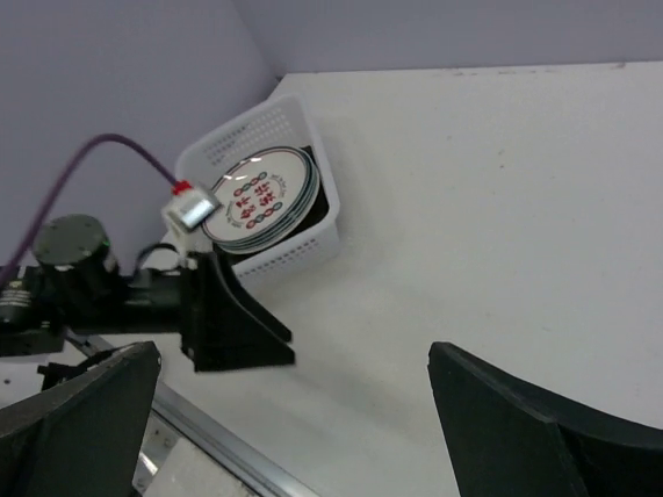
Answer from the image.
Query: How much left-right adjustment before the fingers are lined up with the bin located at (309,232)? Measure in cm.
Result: 2.1 to the right
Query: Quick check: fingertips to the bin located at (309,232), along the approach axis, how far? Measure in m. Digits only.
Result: 0.355
